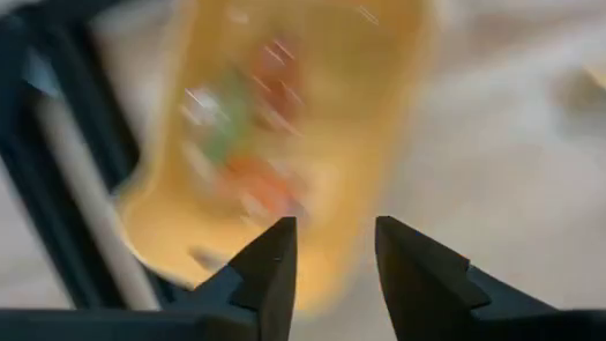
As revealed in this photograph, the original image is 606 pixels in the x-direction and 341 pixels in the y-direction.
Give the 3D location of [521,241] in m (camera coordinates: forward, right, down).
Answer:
(0.206, 0.122, 0.039)

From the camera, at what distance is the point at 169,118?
183 mm

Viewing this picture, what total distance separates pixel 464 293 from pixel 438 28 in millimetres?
163

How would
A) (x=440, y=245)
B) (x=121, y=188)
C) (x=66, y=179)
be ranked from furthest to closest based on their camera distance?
(x=66, y=179)
(x=121, y=188)
(x=440, y=245)

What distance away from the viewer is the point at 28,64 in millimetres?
199

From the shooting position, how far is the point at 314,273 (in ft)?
0.557

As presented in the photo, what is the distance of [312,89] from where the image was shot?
0.626ft

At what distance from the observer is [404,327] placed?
0.084 m

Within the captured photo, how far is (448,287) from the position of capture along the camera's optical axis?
65 mm

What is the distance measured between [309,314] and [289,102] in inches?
5.19

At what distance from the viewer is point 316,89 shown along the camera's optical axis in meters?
0.191

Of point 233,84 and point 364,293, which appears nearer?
point 233,84

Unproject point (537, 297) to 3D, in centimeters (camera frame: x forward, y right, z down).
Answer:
(21.1, 13.4, 7.3)

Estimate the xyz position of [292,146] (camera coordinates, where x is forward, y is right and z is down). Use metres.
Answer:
(0.194, -0.005, -0.013)

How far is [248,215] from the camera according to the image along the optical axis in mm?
197

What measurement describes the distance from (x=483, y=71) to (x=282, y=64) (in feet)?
0.339

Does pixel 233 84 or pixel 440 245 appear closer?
pixel 440 245

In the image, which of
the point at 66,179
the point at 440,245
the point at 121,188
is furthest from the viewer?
the point at 66,179

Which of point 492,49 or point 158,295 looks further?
point 158,295

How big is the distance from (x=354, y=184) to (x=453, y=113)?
6.5 centimetres

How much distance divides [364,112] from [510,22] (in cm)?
8.6

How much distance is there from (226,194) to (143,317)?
0.537 ft

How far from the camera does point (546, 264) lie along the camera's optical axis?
20.6cm
